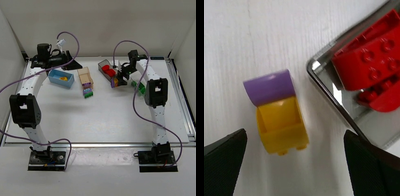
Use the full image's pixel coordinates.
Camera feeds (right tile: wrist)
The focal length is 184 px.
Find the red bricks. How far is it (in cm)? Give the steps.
Location: (377, 59)
Opposite edges: (359, 35), (390, 75)
Apparent size = sqrt((390 - 359)^2 + (75 - 35)^2) = 51 px
Actual size: about 4.1 cm
Depth = focal length * actual size / apparent size = 184 * 4.1 / 51 = 14.8 cm
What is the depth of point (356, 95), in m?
0.18
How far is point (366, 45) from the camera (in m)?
0.14
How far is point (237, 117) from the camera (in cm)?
18.7
